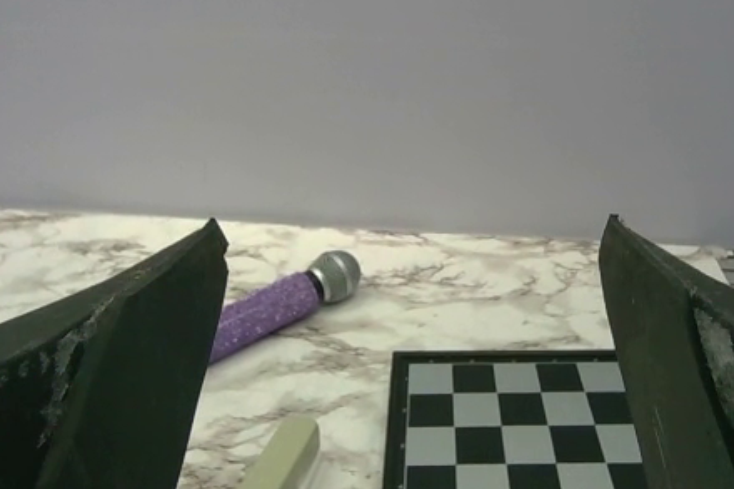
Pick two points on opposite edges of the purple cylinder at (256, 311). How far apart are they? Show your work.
True span: about 3.9 cm
Edges: (249, 296), (267, 334)
Span in pixels = sqrt((267 - 249)^2 + (334 - 296)^2) = 42 px
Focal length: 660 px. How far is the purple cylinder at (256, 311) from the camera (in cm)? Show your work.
Distance = focal length * true span / span in pixels = 660 * 3.9 / 42 = 61.3 cm
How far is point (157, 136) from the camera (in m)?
0.81
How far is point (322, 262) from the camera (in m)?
0.66
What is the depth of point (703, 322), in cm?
9.4
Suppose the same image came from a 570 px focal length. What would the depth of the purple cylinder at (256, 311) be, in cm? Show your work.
Distance = focal length * true span / span in pixels = 570 * 3.9 / 42 = 52.9 cm
